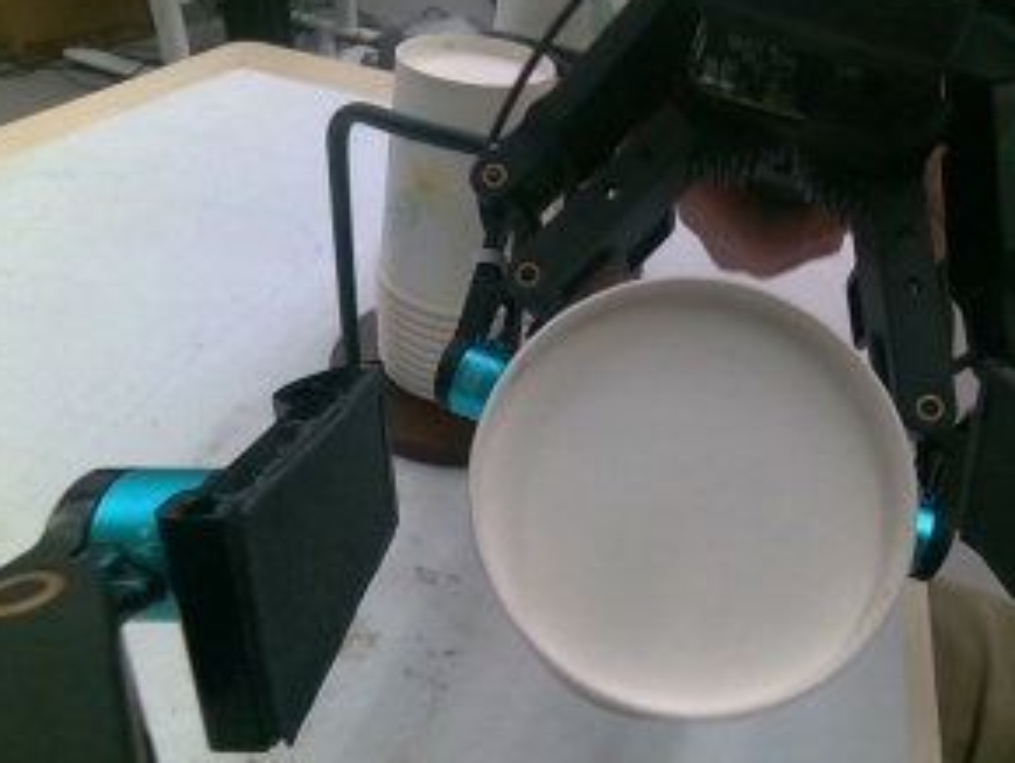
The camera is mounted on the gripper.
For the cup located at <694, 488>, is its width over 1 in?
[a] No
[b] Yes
[b] Yes
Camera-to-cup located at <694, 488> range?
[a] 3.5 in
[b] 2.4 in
[a] 3.5 in
